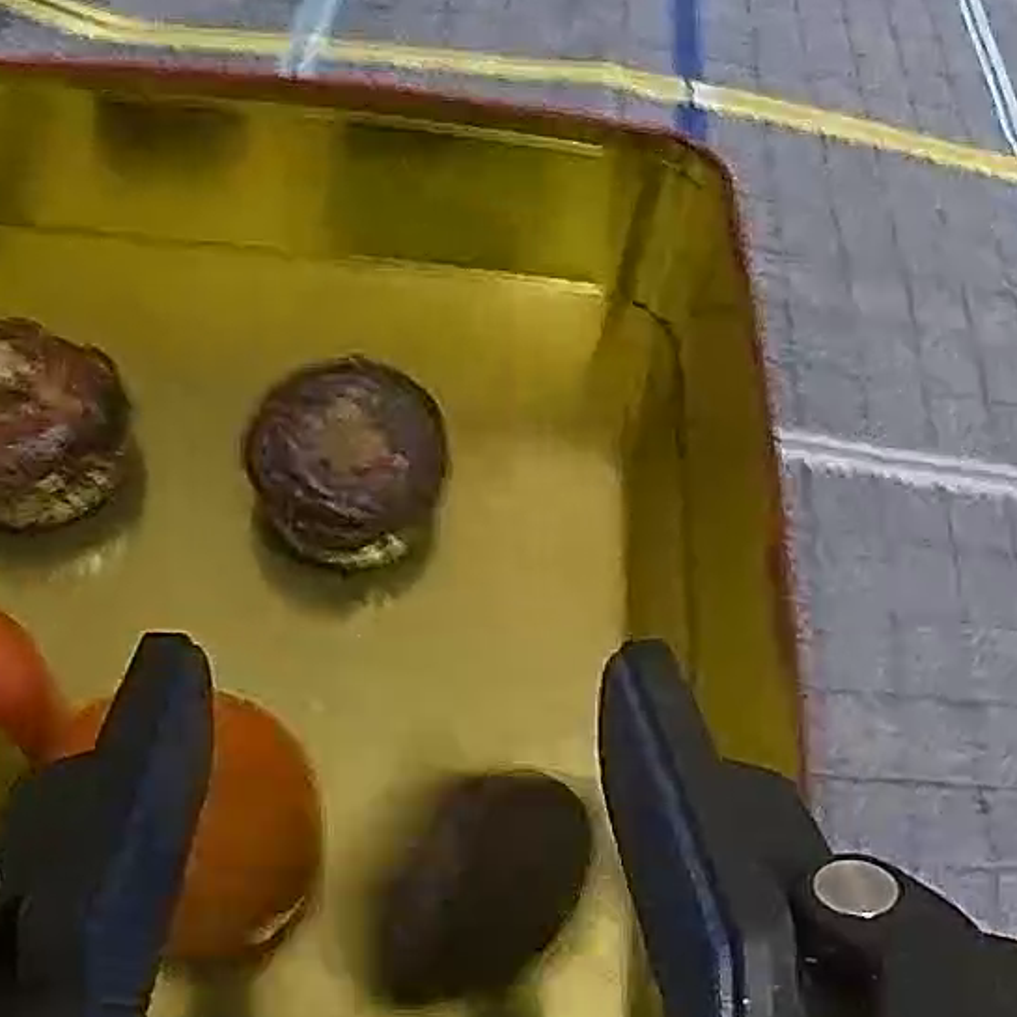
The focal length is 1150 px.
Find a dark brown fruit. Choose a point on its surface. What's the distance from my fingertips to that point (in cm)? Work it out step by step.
Where the fingertips would meet: pixel (394, 664), depth ≈ 13.1 cm
Dark brown fruit: pixel (25, 422), depth ≈ 18.8 cm
Ahead = object depth − fingertip depth = 18.8 − 13.1 = 5.7 cm
Right of the fingertips ≈ -6.3 cm
Down from the fingertips ≈ -2.5 cm
Distance = √(ahead² + right² + down²) = √(5.7² + (-6.3)² + (-2.5)²) = 8.9 cm
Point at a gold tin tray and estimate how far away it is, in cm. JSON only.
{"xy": [555, 271], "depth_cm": 23.9}
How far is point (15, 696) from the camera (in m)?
0.158
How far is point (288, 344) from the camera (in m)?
0.232
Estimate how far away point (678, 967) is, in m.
0.077
